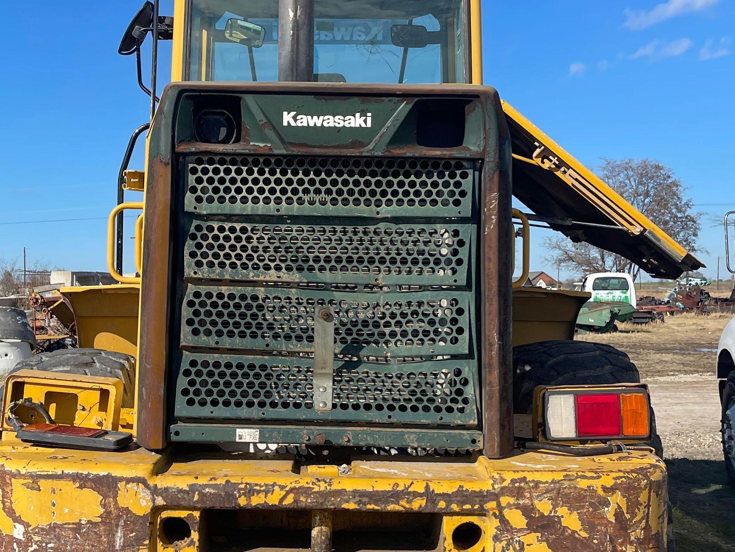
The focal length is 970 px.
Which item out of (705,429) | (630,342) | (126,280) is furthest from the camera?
(630,342)

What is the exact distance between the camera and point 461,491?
9.14 feet

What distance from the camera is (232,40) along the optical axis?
4784 millimetres

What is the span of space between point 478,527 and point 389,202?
1.04 meters

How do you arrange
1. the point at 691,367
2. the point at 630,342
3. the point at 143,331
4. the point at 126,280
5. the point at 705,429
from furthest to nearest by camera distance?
the point at 630,342 > the point at 691,367 > the point at 705,429 > the point at 126,280 > the point at 143,331

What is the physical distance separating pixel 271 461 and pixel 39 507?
721 millimetres

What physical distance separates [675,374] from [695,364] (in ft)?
7.50

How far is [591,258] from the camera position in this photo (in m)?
50.6

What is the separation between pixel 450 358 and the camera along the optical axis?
3119 mm

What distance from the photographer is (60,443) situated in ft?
9.81

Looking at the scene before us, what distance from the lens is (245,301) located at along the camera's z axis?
309cm

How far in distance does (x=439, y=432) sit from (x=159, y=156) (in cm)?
124

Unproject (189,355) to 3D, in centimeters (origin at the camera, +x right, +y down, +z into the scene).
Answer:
(-57, 25, 308)

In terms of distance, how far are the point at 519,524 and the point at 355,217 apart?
106 centimetres

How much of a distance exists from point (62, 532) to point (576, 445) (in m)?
1.64

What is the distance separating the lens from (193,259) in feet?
10.2

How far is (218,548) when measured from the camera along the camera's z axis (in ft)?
9.55

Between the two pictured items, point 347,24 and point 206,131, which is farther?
point 347,24

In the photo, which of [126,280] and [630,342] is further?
[630,342]

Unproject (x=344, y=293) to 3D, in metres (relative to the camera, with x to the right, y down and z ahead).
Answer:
(-0.08, 0.05, 3.09)

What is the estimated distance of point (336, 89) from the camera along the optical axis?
3091 millimetres

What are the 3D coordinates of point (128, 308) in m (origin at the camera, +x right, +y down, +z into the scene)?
(-1.00, 0.13, 4.00)

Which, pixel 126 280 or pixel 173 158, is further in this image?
pixel 126 280
